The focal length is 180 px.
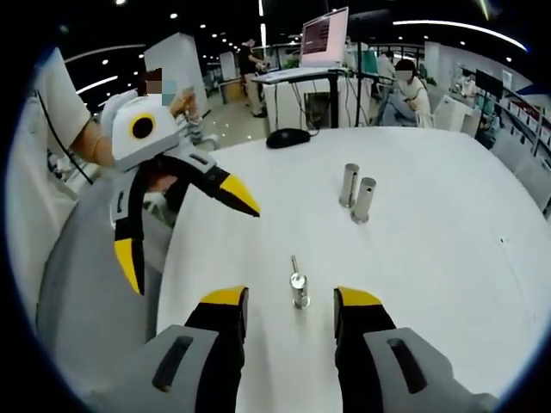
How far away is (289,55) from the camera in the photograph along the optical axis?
147.09 inches

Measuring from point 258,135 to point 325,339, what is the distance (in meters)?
2.629

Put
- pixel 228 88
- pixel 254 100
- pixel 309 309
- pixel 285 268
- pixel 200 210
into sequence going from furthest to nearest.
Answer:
pixel 228 88 → pixel 254 100 → pixel 200 210 → pixel 285 268 → pixel 309 309

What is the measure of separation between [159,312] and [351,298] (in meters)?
0.230

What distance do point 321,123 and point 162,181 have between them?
2471 mm

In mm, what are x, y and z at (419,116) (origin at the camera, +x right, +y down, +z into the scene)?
(1440, -999, 1371)

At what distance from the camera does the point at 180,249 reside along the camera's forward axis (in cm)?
23.9

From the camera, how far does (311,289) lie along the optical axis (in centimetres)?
18.3

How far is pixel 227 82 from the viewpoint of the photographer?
4021mm

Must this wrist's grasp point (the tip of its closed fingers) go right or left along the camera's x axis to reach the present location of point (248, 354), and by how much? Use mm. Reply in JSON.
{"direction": "left", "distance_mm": 41}

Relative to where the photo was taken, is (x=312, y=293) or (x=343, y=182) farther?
(x=343, y=182)

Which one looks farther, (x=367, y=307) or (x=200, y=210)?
(x=200, y=210)

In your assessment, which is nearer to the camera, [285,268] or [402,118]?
[285,268]

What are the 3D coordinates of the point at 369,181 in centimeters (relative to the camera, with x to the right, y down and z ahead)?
(10.0, -3.3, 19.9)

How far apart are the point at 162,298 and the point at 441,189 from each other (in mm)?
507

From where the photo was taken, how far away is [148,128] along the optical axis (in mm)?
122

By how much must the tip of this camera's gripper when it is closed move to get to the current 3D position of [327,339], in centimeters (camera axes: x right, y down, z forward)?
(3.7, 6.5, 1.6)

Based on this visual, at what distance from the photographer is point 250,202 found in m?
0.168

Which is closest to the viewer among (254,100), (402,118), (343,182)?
(343,182)

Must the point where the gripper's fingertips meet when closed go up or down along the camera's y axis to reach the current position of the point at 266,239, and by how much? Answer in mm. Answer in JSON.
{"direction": "up", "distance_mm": 22}

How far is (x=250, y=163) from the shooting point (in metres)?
0.382

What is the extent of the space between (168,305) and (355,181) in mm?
298

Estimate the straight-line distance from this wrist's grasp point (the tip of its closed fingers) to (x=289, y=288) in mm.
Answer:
67

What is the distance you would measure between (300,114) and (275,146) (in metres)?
1.651

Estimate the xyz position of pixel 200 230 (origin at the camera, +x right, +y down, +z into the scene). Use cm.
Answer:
(-13.3, 3.2, 26.3)

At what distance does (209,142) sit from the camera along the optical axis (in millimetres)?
967

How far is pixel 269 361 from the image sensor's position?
130mm
